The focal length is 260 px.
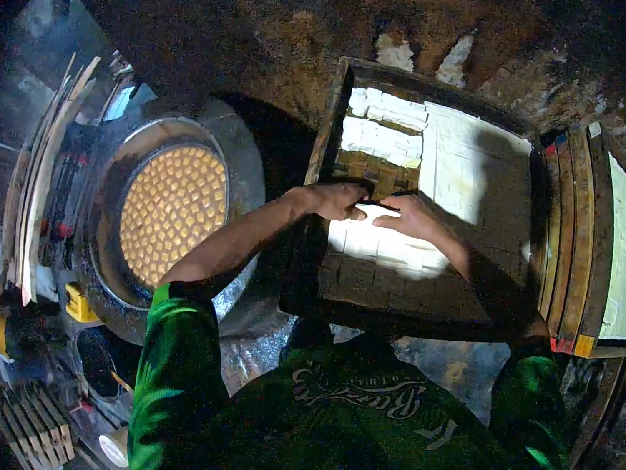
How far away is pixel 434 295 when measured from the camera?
481 millimetres

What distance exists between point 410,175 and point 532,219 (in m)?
0.39

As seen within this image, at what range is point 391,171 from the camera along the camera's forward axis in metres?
0.55

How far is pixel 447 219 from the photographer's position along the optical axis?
51.9 centimetres

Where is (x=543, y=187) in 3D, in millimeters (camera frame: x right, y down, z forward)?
(677, -145, 522)

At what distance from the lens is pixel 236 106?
952 mm

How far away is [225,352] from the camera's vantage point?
1433 millimetres

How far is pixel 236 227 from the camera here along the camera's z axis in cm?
34.4

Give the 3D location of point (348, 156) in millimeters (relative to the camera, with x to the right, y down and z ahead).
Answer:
(76, -176, 552)

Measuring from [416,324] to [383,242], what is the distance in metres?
0.18

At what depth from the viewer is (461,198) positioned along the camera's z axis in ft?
1.69

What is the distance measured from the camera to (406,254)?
501 millimetres

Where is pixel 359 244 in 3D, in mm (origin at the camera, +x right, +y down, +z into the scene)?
(94, 19, 510)

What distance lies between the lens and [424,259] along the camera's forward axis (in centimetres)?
49.6

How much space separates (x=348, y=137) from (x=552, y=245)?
0.65 metres
